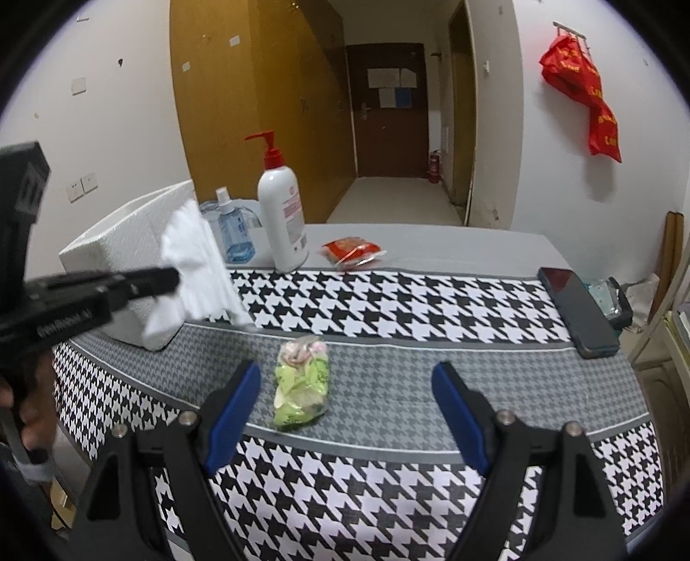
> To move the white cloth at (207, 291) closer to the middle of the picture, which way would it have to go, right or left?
right
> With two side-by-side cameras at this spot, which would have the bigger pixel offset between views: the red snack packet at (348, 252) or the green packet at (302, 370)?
the green packet
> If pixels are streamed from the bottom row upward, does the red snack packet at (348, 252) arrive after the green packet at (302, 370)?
yes
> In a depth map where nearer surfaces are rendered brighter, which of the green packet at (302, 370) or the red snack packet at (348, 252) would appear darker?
the red snack packet
